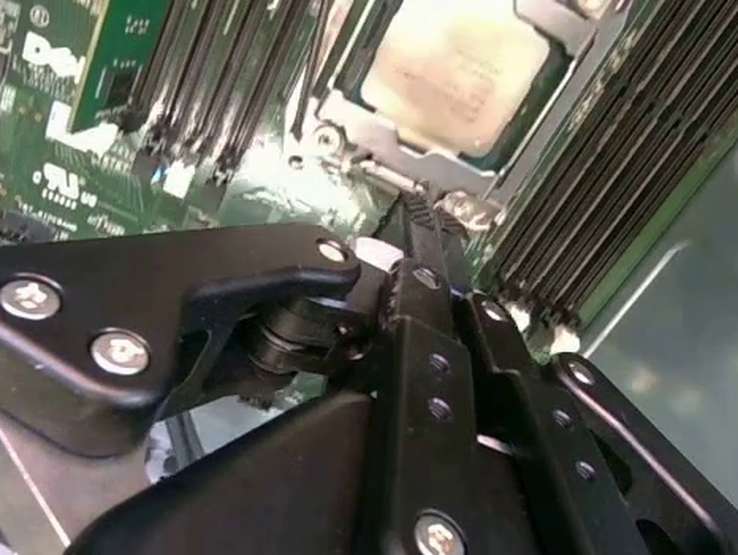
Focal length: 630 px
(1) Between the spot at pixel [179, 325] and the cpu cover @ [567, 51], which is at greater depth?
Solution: the cpu cover @ [567, 51]
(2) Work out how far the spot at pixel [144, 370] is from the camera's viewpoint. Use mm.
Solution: 70 millimeters
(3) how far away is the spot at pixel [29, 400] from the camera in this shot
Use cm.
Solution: 6.6 centimeters
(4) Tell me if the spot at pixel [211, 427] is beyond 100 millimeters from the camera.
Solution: yes
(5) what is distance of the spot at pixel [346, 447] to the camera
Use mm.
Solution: 78 millimeters
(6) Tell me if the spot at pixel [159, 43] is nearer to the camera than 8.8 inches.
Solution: yes
